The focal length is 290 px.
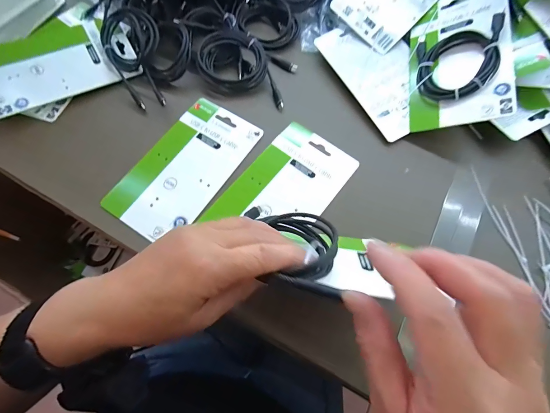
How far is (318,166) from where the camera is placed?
1.114 ft

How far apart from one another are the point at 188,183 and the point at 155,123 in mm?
113

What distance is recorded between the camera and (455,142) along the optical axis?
34.7 centimetres

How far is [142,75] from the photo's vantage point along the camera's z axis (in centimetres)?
39.0

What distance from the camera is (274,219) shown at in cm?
24.3

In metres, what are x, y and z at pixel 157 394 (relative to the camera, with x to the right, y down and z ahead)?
(-0.153, 0.244, 0.375)

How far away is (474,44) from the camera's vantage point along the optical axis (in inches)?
12.78

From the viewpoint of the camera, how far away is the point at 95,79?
1.244 feet

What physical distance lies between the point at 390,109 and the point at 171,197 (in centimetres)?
28.3

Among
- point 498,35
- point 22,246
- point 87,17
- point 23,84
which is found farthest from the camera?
point 22,246

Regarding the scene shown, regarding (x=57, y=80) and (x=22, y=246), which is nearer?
(x=57, y=80)

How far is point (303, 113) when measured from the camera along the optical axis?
37.0 centimetres

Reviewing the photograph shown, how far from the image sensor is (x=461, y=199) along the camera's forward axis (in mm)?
325

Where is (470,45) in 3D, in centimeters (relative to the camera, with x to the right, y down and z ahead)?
(22.2, -18.2, 32.8)

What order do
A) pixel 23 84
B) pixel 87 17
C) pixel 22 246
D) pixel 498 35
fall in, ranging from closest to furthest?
pixel 498 35 → pixel 23 84 → pixel 87 17 → pixel 22 246

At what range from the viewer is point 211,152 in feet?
1.131

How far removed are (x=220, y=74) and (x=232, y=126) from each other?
8.5 cm

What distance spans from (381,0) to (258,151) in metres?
0.259

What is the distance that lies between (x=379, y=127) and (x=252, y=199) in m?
0.181

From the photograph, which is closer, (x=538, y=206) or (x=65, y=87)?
(x=538, y=206)

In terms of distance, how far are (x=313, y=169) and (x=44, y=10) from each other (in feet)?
1.480

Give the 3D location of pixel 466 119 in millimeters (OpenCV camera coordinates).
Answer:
(211, -97, 320)

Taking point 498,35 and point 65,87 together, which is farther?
point 65,87
